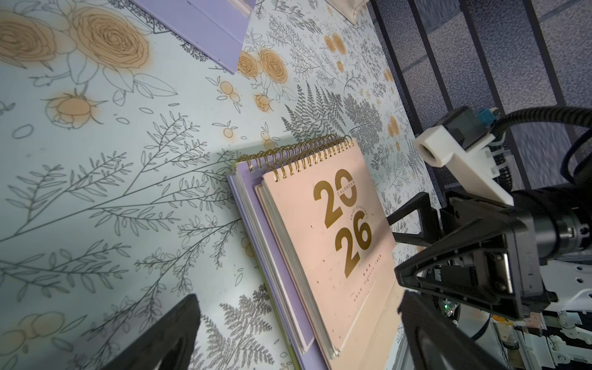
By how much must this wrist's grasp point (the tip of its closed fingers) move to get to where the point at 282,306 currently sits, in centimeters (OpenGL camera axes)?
(-1.2, -3.3, -5.6)

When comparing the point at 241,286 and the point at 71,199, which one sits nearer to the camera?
the point at 71,199

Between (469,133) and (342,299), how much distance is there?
17.1 centimetres

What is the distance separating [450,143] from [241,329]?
0.22m

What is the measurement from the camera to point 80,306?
0.10 metres

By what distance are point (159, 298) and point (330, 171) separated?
0.15m

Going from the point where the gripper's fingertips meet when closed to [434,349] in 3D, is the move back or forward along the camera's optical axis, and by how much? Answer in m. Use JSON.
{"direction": "back", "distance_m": 0.022}

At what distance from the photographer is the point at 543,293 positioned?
149 millimetres

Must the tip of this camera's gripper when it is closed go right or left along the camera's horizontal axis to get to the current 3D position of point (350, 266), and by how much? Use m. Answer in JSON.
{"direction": "right", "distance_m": 0.047}

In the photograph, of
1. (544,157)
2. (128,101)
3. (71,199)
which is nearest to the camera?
(71,199)

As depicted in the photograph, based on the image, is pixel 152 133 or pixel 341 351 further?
pixel 341 351

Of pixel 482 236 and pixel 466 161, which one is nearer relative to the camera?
pixel 482 236

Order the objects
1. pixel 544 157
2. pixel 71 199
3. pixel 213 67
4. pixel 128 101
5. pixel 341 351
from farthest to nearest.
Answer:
pixel 544 157
pixel 213 67
pixel 341 351
pixel 128 101
pixel 71 199

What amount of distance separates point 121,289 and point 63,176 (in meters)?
0.06

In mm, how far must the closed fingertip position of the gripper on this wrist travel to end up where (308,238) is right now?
64

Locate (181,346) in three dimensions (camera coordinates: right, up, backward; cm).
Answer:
(-4.7, -6.1, -8.3)

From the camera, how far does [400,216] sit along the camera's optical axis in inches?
10.26

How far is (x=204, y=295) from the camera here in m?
0.14

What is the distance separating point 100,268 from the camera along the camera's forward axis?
108 millimetres

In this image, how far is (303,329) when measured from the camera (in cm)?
15.1

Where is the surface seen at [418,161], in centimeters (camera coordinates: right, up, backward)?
(32.6, 5.7, -56.7)

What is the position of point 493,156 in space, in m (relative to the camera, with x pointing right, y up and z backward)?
(0.177, 0.023, -0.189)

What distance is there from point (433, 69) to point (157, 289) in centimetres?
74.5

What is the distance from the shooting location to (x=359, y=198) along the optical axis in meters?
0.23

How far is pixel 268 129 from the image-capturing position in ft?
0.70

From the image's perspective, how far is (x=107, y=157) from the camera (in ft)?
0.39

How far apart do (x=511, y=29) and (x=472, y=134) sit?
53.5 cm
